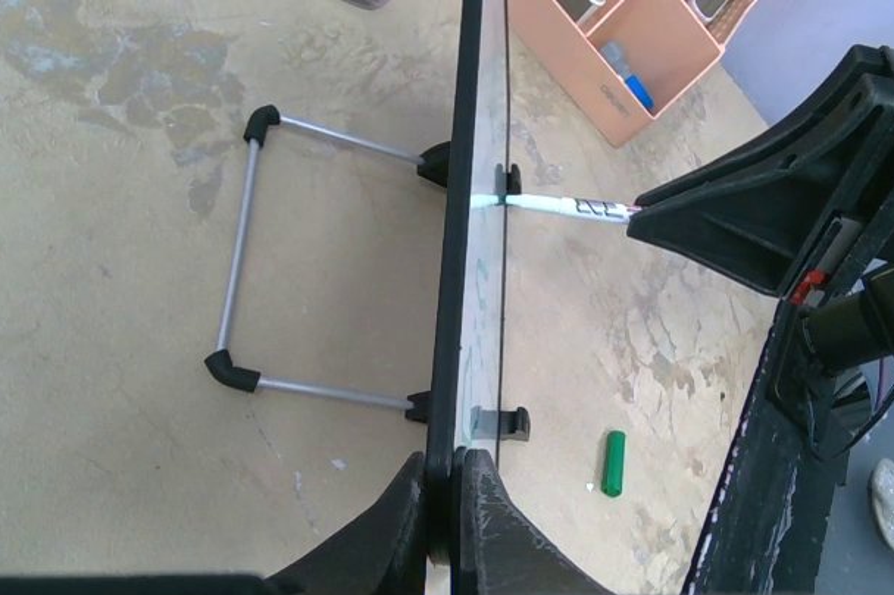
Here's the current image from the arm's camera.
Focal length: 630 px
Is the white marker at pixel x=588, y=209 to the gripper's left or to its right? Right.
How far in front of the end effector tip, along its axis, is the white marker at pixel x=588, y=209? 19.6 centimeters.
